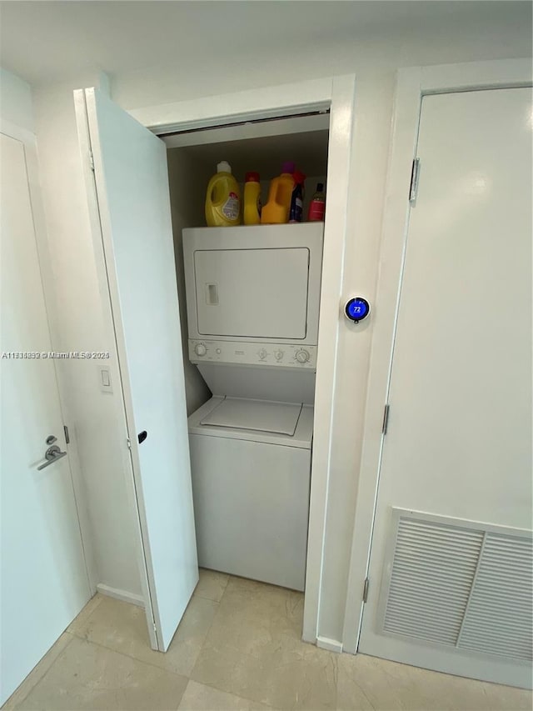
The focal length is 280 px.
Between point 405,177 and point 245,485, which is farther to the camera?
point 245,485

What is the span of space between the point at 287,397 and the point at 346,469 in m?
0.66

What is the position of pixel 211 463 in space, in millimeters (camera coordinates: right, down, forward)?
(-308, 607, 1610)

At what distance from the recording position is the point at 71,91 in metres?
1.13

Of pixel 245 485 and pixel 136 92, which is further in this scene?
pixel 245 485

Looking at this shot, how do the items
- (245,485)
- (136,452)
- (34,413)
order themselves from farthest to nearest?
(245,485) → (34,413) → (136,452)

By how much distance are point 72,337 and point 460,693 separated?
240 cm

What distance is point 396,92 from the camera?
891 millimetres

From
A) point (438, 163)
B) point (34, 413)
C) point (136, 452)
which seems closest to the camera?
point (438, 163)

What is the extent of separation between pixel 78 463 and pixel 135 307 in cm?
104

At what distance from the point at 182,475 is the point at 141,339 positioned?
2.62 ft

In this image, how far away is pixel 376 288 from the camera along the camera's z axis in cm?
103

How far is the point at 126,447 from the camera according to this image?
3.59 ft

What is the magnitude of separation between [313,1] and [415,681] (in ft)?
8.54

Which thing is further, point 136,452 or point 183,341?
point 183,341

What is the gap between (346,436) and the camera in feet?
3.87

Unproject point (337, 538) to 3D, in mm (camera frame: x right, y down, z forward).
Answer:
(325, 835, 1299)

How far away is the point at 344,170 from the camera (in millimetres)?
964

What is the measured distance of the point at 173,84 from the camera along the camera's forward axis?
1058mm

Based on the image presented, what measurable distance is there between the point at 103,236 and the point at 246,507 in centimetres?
148

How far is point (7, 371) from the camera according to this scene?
1.17m

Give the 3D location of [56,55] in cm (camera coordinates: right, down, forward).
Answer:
(-75, -106, 101)

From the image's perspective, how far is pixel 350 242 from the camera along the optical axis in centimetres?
103
